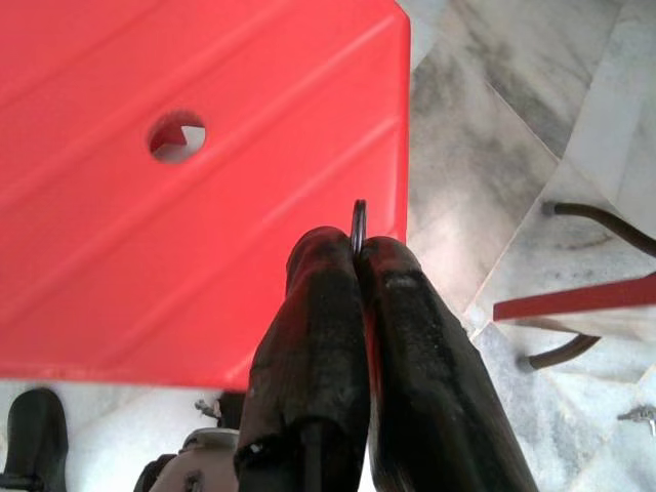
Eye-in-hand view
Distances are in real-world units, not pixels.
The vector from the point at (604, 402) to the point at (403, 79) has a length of 718 mm.
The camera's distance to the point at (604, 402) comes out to 692 mm.
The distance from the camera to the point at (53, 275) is 206 mm.
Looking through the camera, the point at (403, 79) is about 246 mm away.
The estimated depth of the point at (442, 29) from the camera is 784 mm.
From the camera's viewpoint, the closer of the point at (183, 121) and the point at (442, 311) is the point at (442, 311).
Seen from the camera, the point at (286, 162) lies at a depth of 226 mm.
